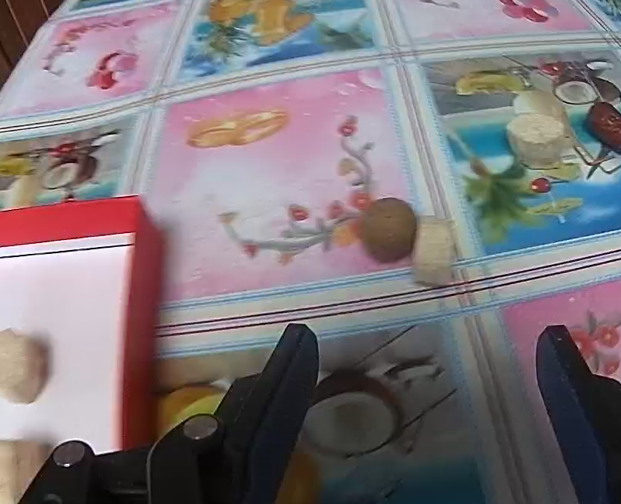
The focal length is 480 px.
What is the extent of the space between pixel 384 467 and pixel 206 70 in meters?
0.238

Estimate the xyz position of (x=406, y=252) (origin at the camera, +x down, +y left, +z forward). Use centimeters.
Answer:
(0.0, -3.4, 16.9)

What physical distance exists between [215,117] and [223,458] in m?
0.201

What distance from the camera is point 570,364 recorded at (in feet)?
0.289

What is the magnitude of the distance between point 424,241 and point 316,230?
5.1 centimetres

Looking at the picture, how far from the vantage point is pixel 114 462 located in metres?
0.082

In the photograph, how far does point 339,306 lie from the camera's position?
17.4 centimetres

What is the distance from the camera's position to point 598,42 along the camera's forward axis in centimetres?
23.4

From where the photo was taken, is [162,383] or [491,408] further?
[162,383]

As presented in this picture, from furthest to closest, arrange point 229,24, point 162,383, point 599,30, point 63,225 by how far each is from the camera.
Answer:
point 229,24 → point 599,30 → point 63,225 → point 162,383

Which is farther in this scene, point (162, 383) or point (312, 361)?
point (162, 383)

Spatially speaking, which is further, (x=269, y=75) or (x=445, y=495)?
(x=269, y=75)

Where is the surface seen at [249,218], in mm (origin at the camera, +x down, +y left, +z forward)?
(-14, 26, 204)

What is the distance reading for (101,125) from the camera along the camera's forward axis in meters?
0.264

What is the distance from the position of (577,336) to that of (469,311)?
0.132ft

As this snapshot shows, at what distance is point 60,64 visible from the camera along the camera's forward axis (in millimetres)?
312

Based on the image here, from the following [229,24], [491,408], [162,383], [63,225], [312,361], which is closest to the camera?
[312,361]

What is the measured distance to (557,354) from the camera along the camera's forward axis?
0.093 metres

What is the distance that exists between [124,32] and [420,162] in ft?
0.875

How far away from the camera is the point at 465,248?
17.7 cm

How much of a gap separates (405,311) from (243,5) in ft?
0.875

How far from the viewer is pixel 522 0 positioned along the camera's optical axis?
0.271m

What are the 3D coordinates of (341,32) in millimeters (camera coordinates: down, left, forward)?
(-135, -14, 273)
